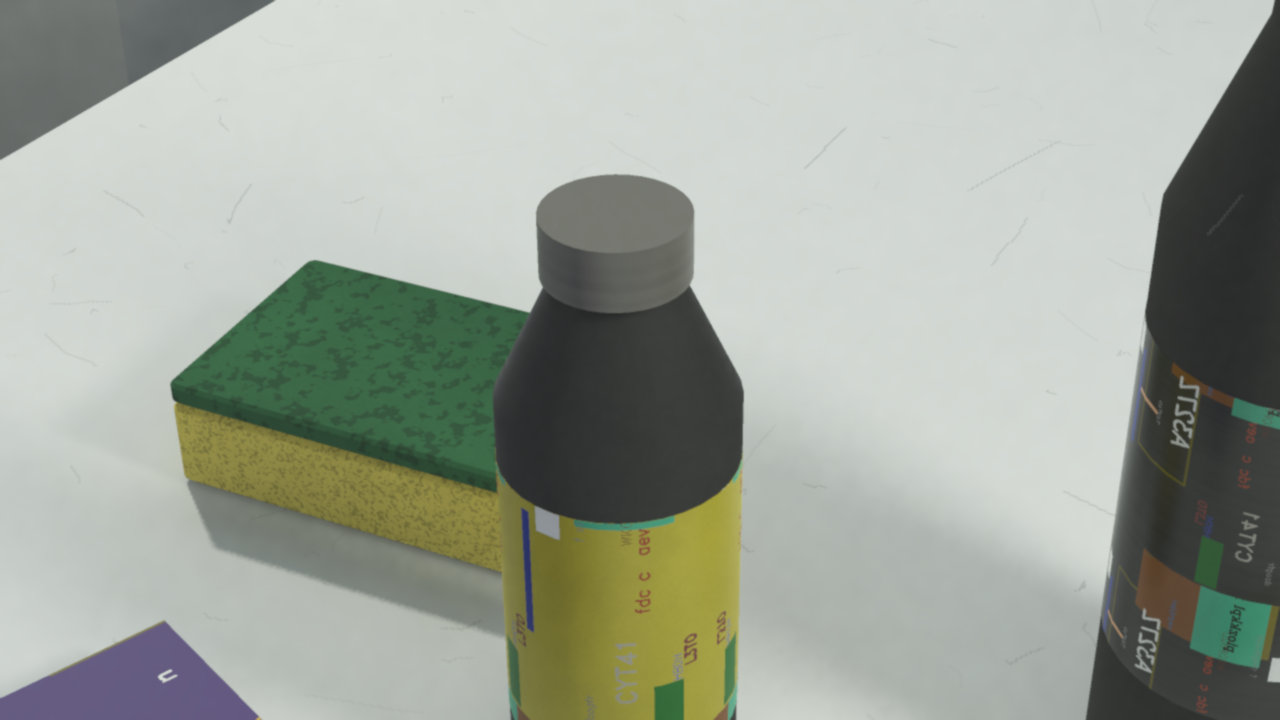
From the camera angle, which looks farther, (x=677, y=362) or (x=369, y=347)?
(x=369, y=347)

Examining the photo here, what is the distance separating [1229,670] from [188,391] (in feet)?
0.871

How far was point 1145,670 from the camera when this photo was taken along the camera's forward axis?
0.430 metres

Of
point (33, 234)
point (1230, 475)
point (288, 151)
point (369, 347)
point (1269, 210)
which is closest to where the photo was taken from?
point (1269, 210)

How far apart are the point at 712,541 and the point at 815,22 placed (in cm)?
40.6

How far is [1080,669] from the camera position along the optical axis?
1.623 ft

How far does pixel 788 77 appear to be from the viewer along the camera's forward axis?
29.69 inches

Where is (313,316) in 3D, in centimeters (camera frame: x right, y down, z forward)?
(-8.7, -1.2, 56.6)

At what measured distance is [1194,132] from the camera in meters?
0.717

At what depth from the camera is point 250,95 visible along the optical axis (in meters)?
0.746

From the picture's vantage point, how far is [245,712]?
45.6cm

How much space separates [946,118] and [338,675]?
33.0 cm

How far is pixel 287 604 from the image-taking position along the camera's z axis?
0.516m

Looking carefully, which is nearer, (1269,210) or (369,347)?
(1269,210)

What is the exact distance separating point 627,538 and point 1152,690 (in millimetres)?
112

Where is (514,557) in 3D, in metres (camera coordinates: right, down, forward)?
(-0.025, 0.040, 0.431)

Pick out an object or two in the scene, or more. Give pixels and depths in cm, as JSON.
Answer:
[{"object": "bottle", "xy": [619, 469], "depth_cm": 40.4}]

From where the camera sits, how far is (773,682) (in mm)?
492
